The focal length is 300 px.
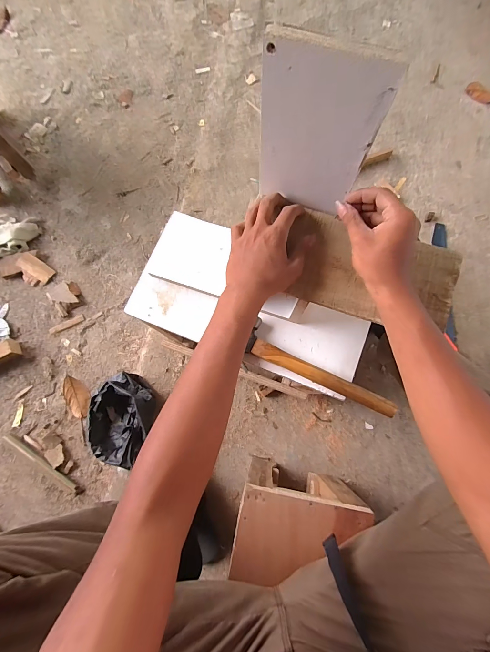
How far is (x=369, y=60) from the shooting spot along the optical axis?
23.6 centimetres

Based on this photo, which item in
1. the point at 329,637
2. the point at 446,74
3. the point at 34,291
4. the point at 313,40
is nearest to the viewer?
the point at 313,40

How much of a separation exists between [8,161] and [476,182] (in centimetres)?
136.9

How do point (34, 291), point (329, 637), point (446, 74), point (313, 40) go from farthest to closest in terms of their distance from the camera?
1. point (446, 74)
2. point (34, 291)
3. point (329, 637)
4. point (313, 40)

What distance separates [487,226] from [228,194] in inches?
29.35

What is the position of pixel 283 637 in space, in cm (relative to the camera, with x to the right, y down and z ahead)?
(4.6, 37.3, 35.4)

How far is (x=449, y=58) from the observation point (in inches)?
38.27

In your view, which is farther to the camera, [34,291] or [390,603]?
[34,291]

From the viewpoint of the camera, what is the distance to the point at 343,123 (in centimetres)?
29.3

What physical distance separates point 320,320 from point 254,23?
115.6 centimetres

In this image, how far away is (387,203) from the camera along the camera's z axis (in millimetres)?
332

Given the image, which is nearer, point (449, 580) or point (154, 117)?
point (449, 580)

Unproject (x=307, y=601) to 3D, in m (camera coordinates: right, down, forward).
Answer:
(0.083, 0.369, 0.395)

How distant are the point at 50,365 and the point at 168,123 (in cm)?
83.5

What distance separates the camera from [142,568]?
0.725 feet

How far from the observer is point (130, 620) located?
7.79 inches

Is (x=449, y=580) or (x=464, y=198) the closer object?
(x=449, y=580)

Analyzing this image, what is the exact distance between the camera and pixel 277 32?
0.790ft

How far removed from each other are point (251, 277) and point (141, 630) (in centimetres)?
31.5

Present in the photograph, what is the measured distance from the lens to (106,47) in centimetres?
103.5

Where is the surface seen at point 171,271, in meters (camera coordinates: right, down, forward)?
(-0.137, -0.101, 0.548)

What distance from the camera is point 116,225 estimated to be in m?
0.887

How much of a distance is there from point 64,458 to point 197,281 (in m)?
0.584
